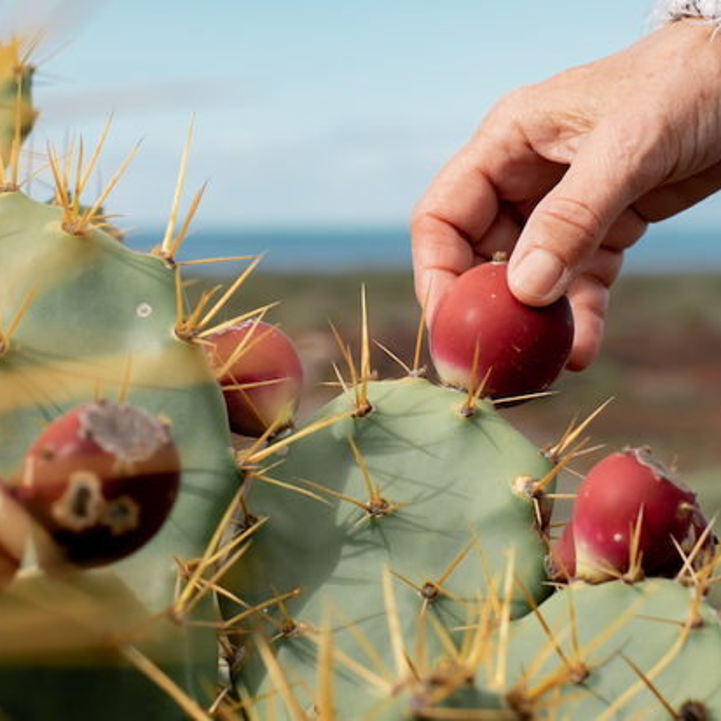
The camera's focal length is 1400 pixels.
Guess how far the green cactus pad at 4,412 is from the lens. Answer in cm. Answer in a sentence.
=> The green cactus pad at 4,412 is at a depth of 43.6cm.
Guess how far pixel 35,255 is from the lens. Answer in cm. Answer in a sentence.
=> Pixel 35,255 is at a depth of 48.0cm.
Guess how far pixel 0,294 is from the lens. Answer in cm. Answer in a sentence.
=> Pixel 0,294 is at a depth of 47.6cm.
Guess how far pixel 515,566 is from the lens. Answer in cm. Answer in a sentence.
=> Pixel 515,566 is at a depth of 50.7cm.
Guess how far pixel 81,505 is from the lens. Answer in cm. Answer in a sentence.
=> Pixel 81,505 is at a depth of 33.2cm.
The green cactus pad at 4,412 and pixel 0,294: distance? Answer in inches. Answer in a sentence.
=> The vector from the green cactus pad at 4,412 to pixel 0,294 has a length of 2.1in.
